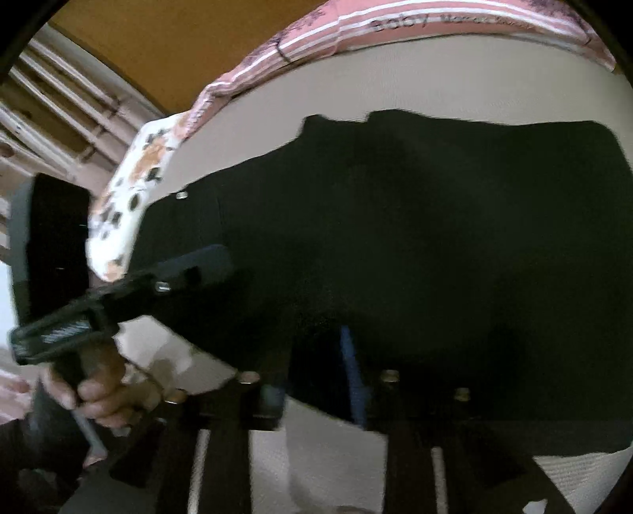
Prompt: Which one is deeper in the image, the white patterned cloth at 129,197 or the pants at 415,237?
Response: white patterned cloth

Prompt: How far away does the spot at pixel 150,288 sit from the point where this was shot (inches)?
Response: 3.8

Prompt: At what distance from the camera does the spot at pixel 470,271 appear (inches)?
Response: 4.3

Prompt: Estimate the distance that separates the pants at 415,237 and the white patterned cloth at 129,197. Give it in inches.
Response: 29.4

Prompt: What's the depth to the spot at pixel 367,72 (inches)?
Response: 9.6

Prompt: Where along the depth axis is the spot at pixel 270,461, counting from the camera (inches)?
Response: 5.0

